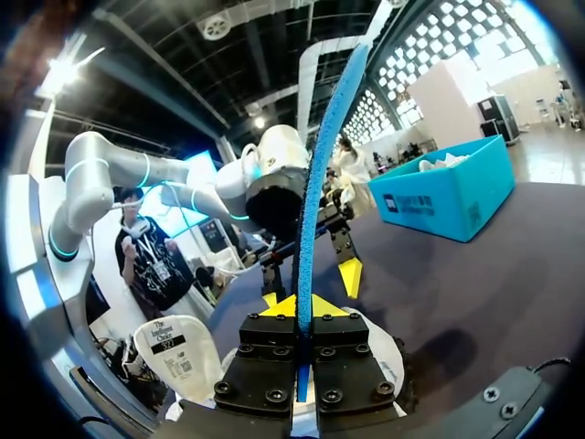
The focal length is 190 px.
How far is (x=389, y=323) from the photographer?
0.22 meters

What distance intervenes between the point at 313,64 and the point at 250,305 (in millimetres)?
6354

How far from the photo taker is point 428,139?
5.15 meters

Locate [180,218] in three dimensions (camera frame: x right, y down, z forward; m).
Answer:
(-1.188, -0.064, 1.557)

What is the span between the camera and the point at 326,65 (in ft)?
15.88

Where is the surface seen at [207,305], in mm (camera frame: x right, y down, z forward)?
(-730, 607, 1219)

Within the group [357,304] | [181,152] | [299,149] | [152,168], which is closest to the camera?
[357,304]

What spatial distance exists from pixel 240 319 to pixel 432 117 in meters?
6.42

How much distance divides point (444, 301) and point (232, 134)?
24.674 ft

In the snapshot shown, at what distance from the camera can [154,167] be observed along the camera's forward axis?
16.82 inches

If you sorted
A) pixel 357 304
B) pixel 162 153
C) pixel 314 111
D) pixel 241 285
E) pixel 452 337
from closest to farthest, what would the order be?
pixel 452 337 < pixel 357 304 < pixel 241 285 < pixel 162 153 < pixel 314 111

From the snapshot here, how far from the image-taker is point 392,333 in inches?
7.84

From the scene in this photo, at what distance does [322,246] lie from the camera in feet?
2.28

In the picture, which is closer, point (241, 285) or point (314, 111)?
point (241, 285)

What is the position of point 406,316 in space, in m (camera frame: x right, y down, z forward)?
(0.135, 0.123, 0.211)

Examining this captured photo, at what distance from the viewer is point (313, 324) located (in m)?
0.08

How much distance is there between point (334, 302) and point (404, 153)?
738.8cm

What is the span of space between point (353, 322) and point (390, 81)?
8002mm

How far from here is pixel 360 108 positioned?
681.6cm

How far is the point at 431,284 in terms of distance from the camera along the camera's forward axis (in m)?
0.24

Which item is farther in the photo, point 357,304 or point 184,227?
point 184,227

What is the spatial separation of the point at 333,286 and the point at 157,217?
5.966 feet

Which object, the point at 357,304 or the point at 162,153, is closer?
the point at 357,304
